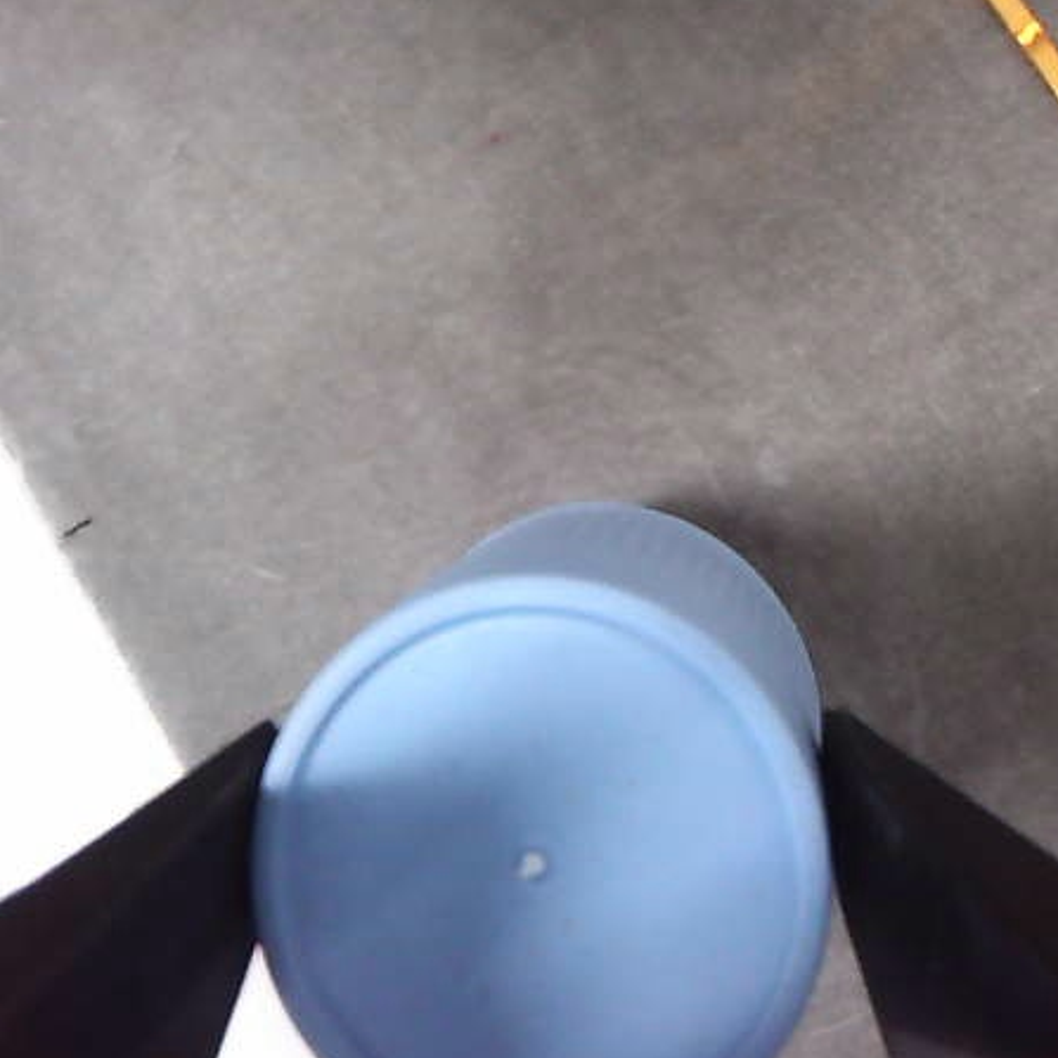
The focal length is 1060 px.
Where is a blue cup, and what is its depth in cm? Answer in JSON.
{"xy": [540, 834], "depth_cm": 10.4}
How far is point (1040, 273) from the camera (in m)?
0.237
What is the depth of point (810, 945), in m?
0.101
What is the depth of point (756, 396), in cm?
24.6
